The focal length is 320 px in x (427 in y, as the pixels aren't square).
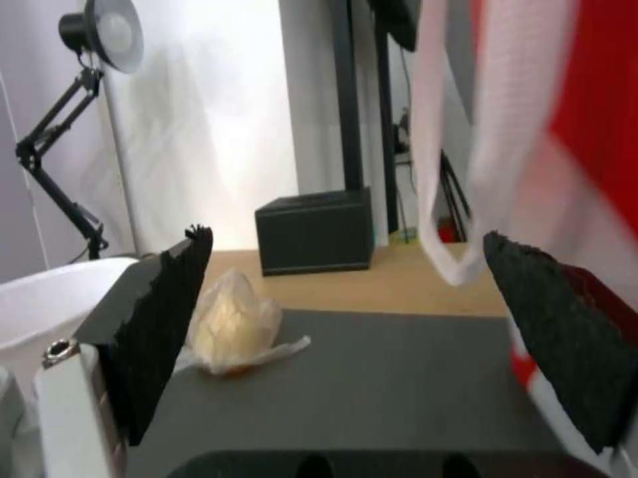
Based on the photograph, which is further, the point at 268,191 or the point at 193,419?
the point at 268,191

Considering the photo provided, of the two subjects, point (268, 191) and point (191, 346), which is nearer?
point (191, 346)

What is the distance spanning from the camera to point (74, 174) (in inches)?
37.58

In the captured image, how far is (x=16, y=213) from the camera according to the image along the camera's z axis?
38.89 inches

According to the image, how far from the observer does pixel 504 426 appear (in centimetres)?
25.5

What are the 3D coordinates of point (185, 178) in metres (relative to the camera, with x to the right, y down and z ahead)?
(-0.343, -0.116, 0.837)

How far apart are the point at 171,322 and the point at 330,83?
2.720 feet

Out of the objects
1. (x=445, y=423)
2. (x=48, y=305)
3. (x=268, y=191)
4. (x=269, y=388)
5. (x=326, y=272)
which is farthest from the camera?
(x=268, y=191)

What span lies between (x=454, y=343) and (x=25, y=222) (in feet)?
4.12

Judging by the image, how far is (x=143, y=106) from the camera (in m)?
0.85

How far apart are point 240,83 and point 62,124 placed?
16.14 inches

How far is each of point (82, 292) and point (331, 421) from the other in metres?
0.36

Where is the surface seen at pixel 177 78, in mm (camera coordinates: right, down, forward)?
(-344, -293, 790)

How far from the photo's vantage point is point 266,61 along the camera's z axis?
69.6cm

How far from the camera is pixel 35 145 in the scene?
2.452 ft

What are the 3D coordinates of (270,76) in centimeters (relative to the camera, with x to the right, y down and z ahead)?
(-10.5, -26.2, 69.9)

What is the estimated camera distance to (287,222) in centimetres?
58.2

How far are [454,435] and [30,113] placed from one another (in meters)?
1.26

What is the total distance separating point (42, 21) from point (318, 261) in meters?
0.93

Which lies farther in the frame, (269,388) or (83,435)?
(269,388)

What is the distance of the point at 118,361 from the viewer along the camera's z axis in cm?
7.1

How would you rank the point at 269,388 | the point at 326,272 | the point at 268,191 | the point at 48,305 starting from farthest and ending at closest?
the point at 268,191 → the point at 326,272 → the point at 48,305 → the point at 269,388

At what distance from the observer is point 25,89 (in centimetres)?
95.3
